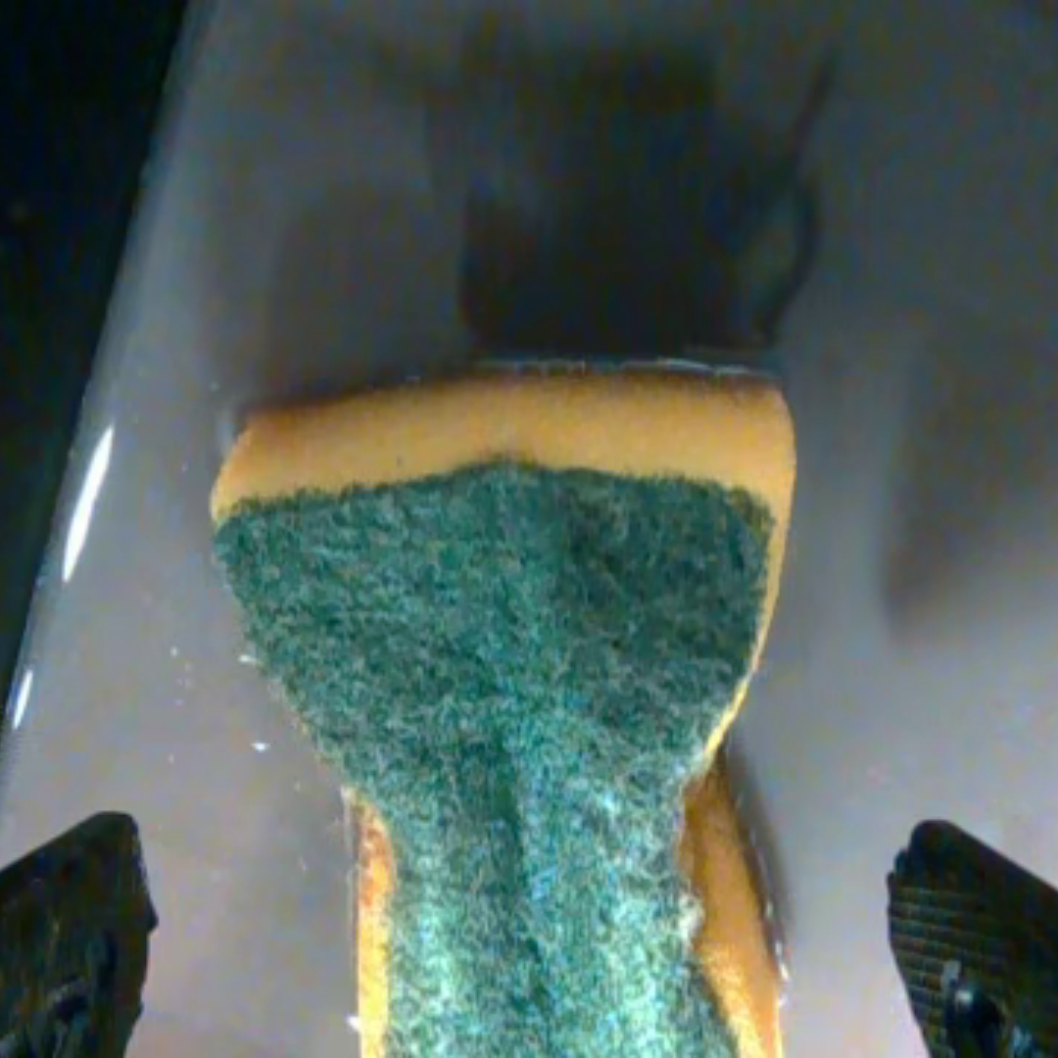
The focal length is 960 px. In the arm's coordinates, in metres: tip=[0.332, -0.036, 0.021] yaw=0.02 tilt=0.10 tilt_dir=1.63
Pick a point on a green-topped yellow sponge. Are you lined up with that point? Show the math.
Green-topped yellow sponge: at (501, 677)
Where the gripper would land: (510, 867)
Gap right in the image ≈ -0.001 m
Gap up in the image ≈ 0.020 m
Image right, in the arm's axes = (cos(yaw), sin(yaw)) = (cos(0.02), sin(0.02)) = (1.000, 0.020)
Image up, in the arm's axes = (-sin(yaw), cos(yaw)) = (-0.020, 1.000)
Move = gap right × image right + gap up × image up = -0.001 × (1.000, 0.020) + 0.020 × (-0.020, 1.000) = (-0.001, 0.020) m
New position = tip + move = (0.332, -0.036) + (-0.001, 0.020) = (0.331, -0.016) m
Length of the move = √((-0.001)² + 0.020²) = 0.02002 m
Lined up (within 0.02 m)? 0.02002 ≥ 0.02, so no
